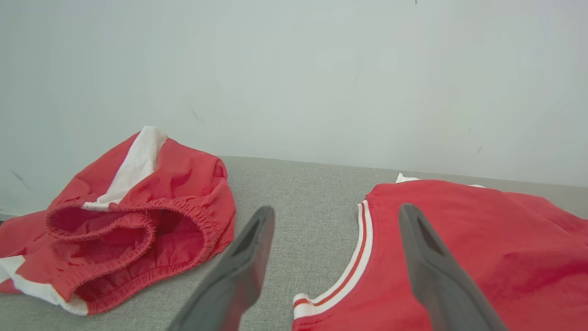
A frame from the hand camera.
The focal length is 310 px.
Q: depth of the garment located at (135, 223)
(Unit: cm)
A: ~23.8 cm
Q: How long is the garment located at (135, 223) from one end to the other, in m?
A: ~0.205 m
